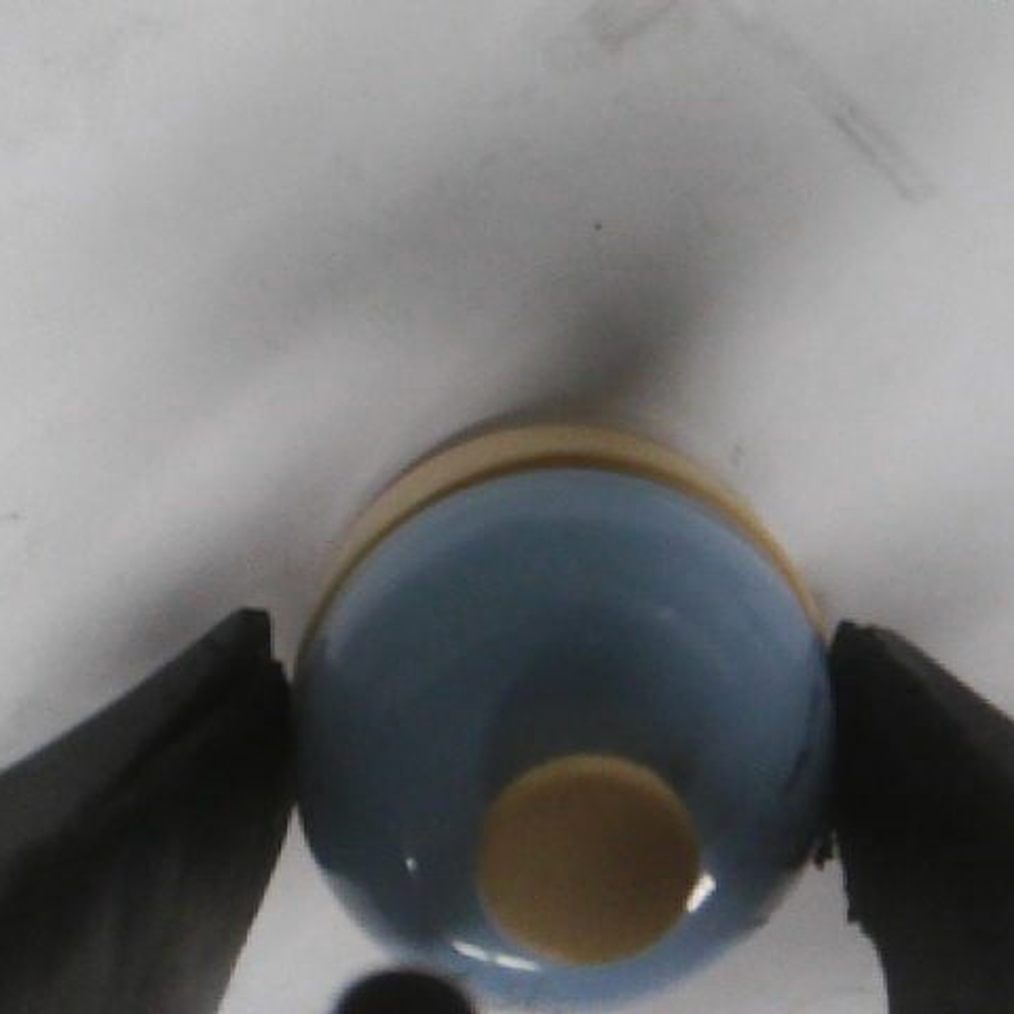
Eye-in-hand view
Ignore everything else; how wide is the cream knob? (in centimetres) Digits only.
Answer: 2.0
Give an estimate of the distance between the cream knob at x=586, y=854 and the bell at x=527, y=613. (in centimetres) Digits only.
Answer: 2.2
